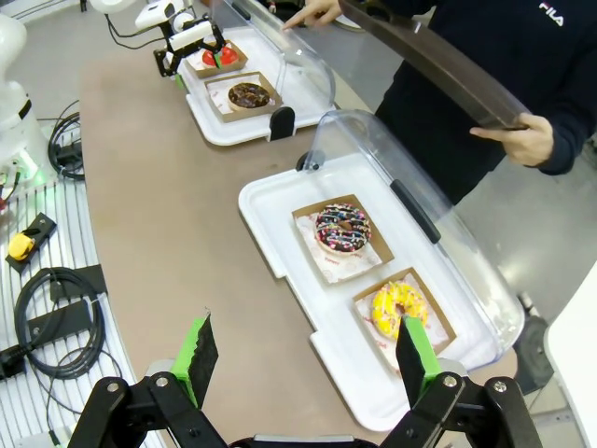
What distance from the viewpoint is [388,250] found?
553 millimetres

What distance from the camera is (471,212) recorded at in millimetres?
1987

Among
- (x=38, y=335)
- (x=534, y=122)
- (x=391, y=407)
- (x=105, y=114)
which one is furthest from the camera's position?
(x=105, y=114)

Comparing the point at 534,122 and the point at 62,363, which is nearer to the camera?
the point at 534,122

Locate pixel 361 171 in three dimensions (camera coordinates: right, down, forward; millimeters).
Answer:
(127, -121, 671)

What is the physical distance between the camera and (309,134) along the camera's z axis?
71.0 cm

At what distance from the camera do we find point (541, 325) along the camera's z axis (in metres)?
1.152

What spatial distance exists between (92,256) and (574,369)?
1.100m

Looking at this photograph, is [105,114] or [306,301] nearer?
[306,301]

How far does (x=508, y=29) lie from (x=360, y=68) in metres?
2.422

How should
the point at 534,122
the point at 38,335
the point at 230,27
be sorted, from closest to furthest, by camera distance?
the point at 534,122
the point at 38,335
the point at 230,27

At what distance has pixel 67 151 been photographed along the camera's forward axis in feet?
2.351

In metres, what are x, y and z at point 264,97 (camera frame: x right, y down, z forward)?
(-0.077, -0.298, 0.713)

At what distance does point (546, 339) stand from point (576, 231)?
240.1cm

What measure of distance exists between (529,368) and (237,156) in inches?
52.00

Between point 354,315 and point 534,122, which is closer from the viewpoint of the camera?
point 534,122

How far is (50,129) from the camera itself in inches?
29.54

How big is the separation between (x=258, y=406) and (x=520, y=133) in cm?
52.4

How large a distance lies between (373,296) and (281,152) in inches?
13.31

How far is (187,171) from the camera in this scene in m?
0.606

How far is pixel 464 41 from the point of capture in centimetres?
52.4

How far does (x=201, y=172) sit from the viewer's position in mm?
610

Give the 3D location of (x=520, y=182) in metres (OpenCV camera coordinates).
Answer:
(1.771, -0.389, 2.283)
